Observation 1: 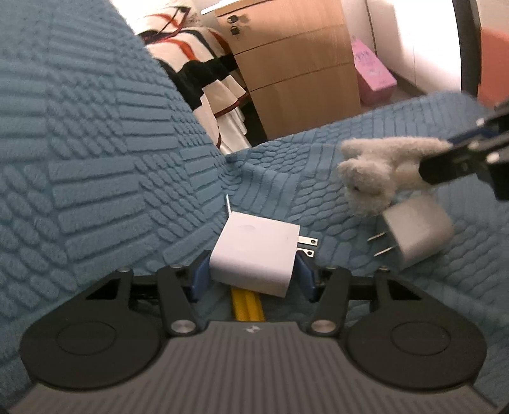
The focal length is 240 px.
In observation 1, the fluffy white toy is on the right.
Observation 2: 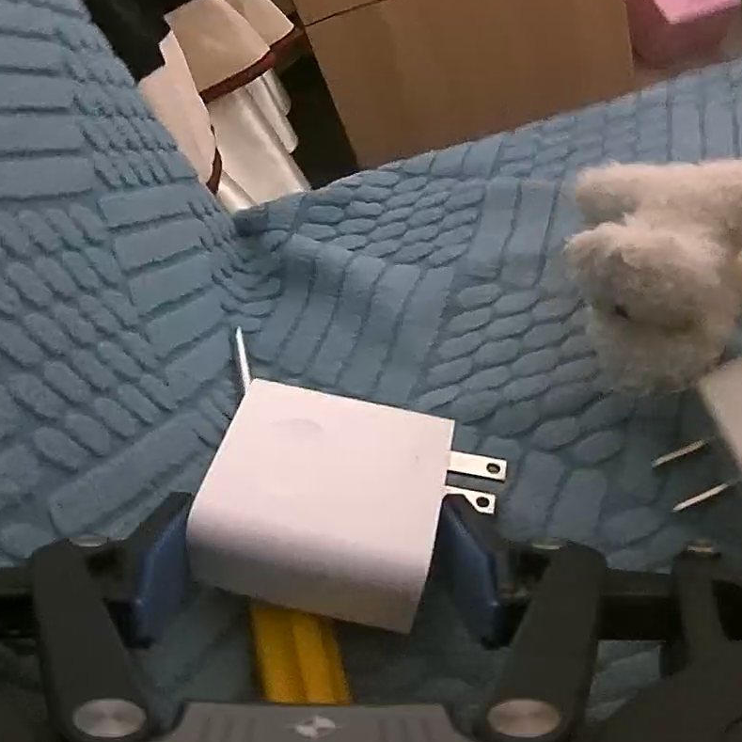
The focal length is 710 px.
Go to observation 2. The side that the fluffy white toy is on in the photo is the right.
